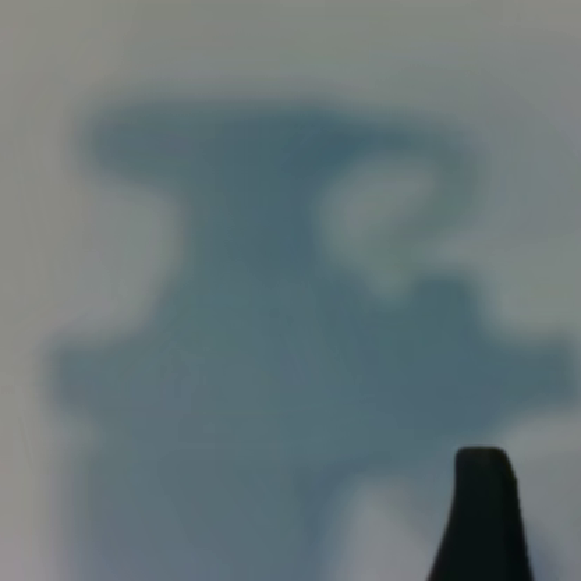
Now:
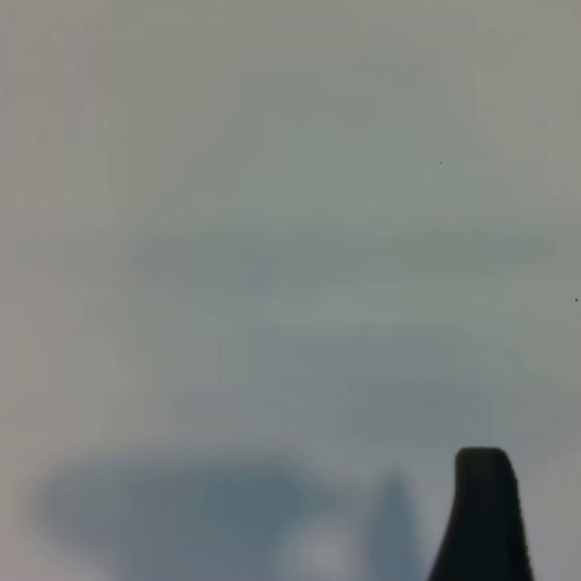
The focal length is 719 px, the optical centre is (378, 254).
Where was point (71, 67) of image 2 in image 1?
out of view
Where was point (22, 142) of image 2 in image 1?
out of view
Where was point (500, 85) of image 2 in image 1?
out of view
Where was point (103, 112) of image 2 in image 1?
out of view
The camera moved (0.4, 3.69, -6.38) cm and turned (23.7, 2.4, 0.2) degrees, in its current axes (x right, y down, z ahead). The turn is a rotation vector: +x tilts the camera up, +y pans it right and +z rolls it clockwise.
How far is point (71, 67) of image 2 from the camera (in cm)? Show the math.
Match in image 1: out of view, so can't triangulate
Estimated depth ≈ 27.5 cm
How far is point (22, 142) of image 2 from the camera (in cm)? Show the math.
Match in image 1: out of view, so can't triangulate
Estimated depth ≈ 25.6 cm
